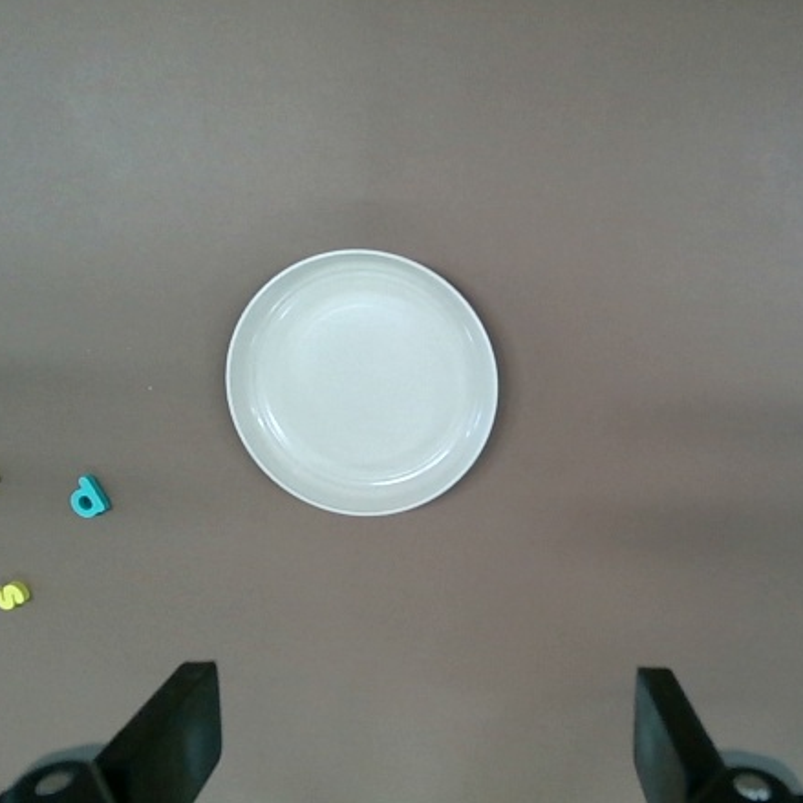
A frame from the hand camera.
> Report the horizontal and vertical correction that brings the gripper in line with the beige plate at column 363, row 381. I need it in inches.
2.9 in left and 1.9 in up.
> With 40 in more along my pointing direction, would I still be short of the beige plate? Yes or no?
No.
